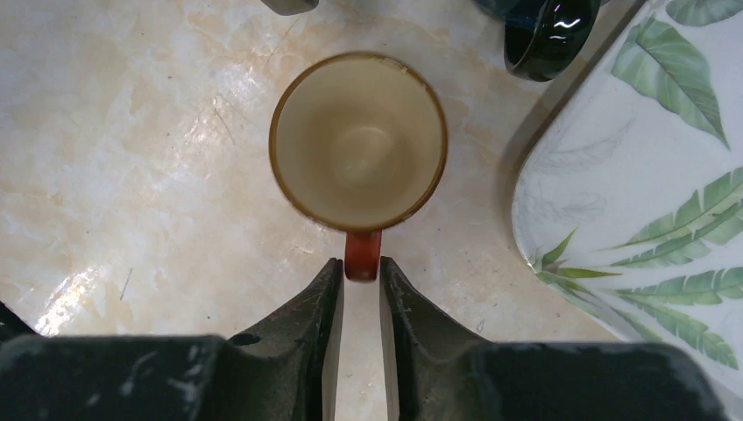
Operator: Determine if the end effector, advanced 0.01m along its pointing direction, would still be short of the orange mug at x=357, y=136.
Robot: yes
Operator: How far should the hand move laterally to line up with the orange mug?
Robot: left by 0.001m
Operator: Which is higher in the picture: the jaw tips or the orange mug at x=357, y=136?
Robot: the orange mug at x=357, y=136
